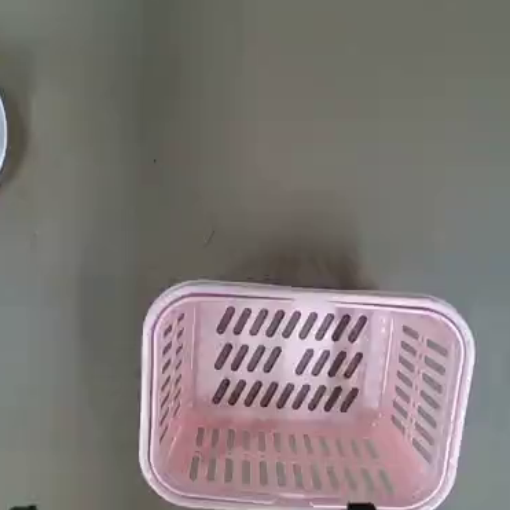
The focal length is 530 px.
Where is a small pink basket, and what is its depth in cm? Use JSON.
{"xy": [305, 402], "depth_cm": 60.9}
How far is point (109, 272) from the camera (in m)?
0.59
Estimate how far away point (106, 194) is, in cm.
57.1
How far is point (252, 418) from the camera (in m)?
0.61
